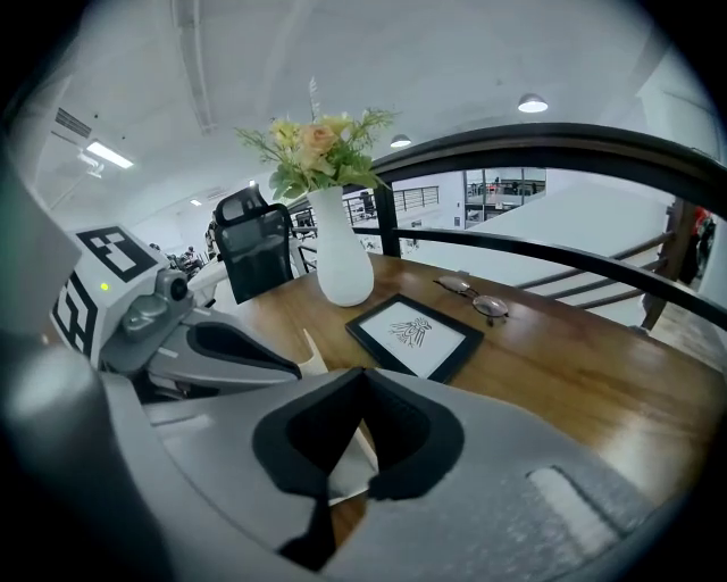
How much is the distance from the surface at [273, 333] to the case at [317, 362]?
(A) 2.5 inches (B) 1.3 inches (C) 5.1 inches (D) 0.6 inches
C
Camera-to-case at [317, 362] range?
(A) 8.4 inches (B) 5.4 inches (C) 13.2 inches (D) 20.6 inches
A
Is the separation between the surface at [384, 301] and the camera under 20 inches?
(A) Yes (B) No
A
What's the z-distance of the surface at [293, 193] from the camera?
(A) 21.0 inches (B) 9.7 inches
B
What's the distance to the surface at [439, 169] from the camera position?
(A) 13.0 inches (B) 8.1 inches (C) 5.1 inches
A
